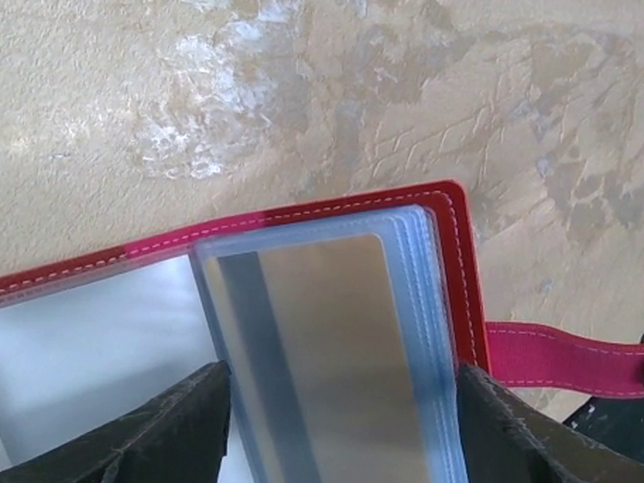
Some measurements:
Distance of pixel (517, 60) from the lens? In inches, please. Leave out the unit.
8.8
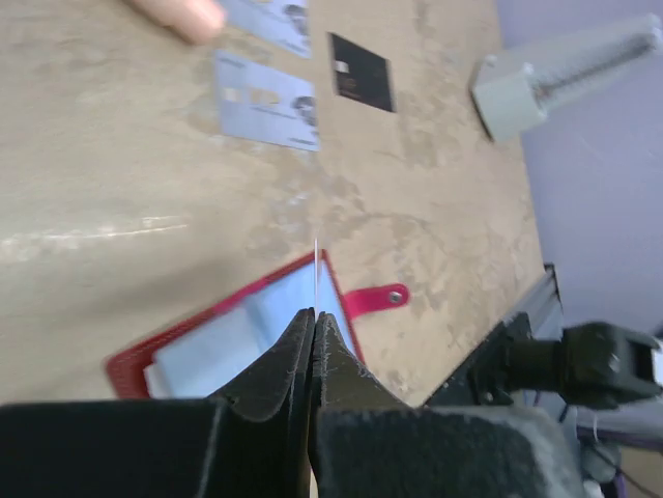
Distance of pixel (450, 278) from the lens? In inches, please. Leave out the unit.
17.4
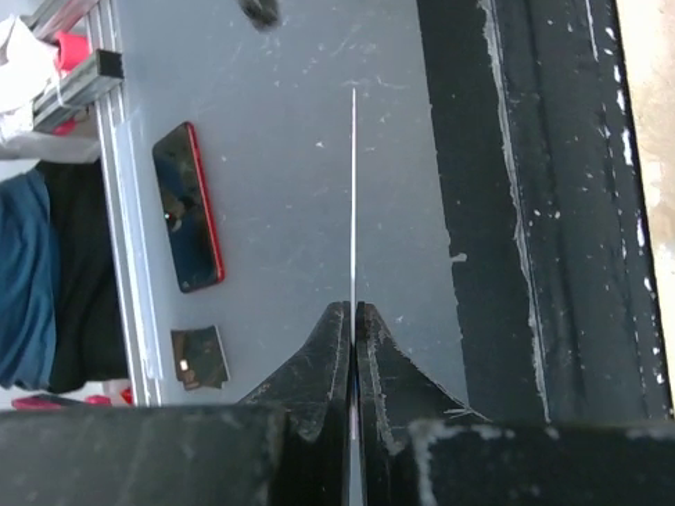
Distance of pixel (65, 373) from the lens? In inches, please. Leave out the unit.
35.5
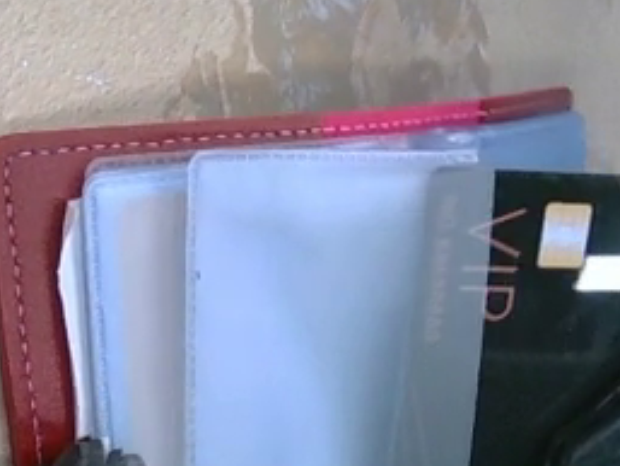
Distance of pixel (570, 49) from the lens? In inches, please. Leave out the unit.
12.3
